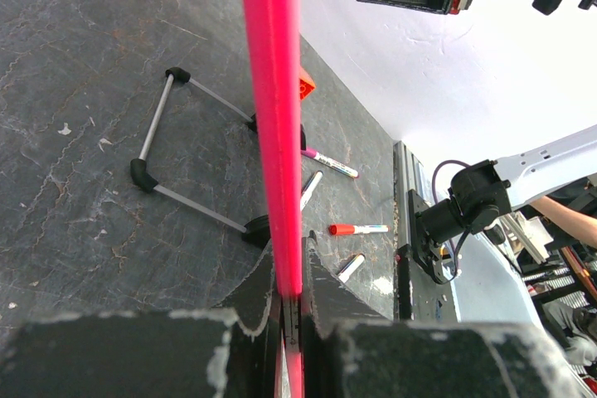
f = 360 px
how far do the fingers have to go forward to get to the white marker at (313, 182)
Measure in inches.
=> 8.0 inches
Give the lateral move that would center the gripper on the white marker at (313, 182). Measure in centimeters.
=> right by 2.1 centimeters
